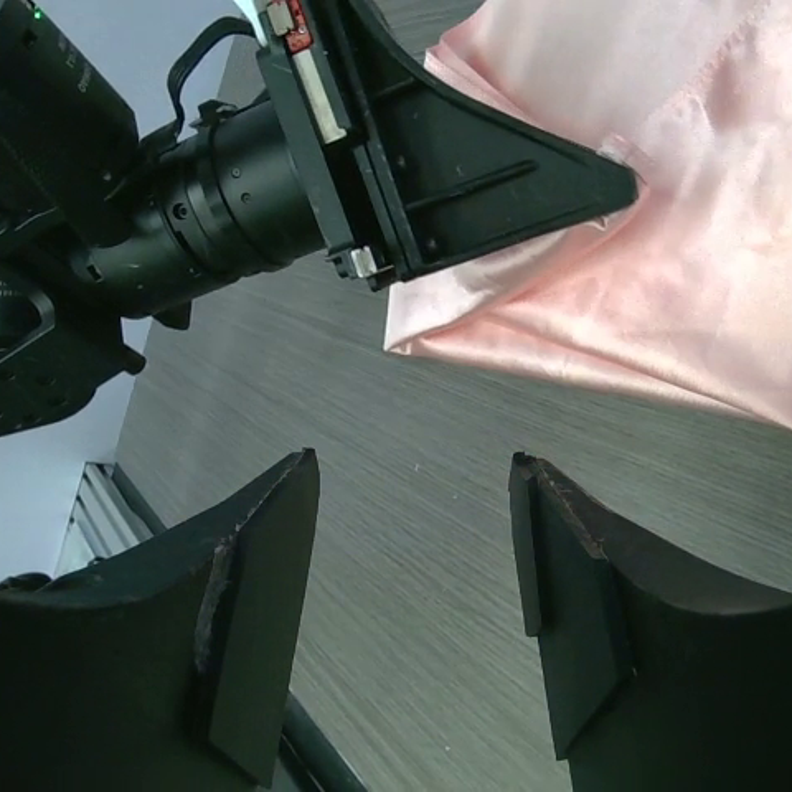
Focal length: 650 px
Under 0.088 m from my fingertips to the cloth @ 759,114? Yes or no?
no

